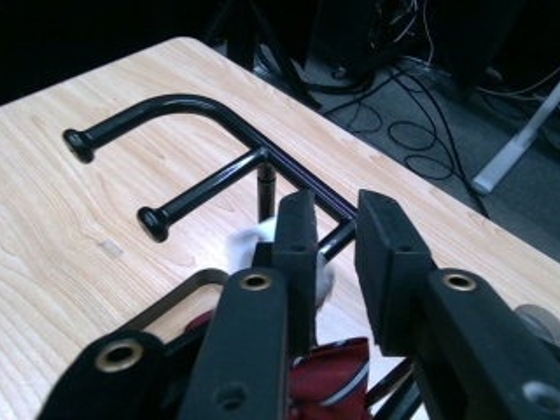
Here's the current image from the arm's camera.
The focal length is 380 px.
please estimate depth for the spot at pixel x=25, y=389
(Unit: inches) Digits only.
10
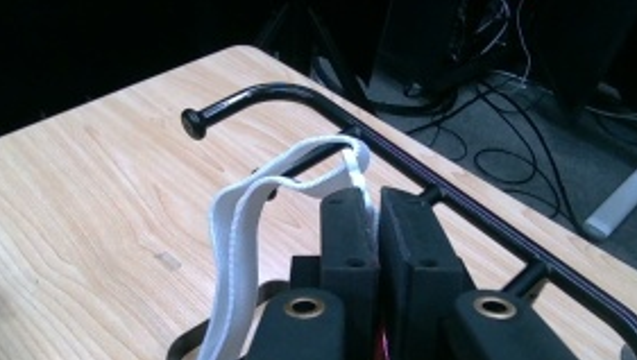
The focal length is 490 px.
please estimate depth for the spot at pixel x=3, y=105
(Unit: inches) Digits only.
41
